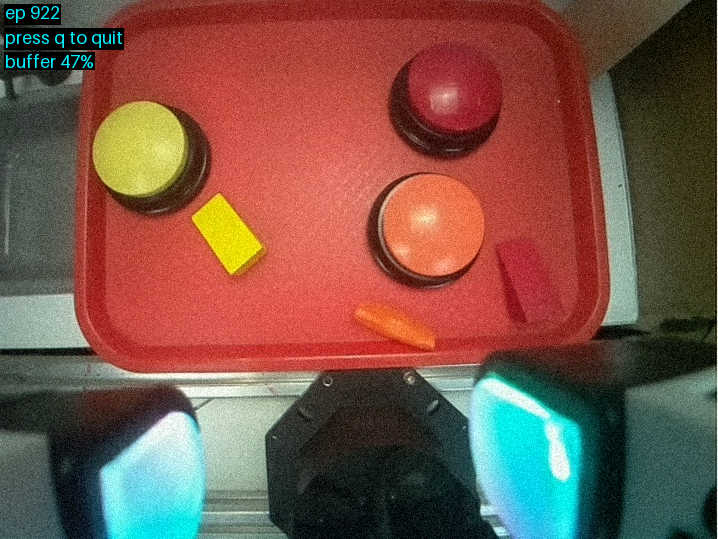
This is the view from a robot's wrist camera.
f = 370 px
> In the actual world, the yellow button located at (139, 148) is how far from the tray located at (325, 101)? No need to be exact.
Roughly 152 millimetres.
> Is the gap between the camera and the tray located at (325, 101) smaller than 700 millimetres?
yes
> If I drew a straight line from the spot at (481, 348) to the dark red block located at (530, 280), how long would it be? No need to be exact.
Estimated: 68 millimetres.
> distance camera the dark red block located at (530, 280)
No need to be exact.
290 millimetres or so.
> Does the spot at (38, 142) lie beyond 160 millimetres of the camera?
yes
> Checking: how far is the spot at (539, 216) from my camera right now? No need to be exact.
Roughly 304 millimetres from the viewpoint.
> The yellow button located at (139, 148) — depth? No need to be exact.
About 269 millimetres from the camera.
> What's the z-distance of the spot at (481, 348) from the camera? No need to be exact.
Its depth is about 281 millimetres.
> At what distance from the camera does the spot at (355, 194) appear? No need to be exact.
Depth: 302 millimetres.
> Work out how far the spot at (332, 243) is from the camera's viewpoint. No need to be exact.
Its depth is about 298 millimetres.
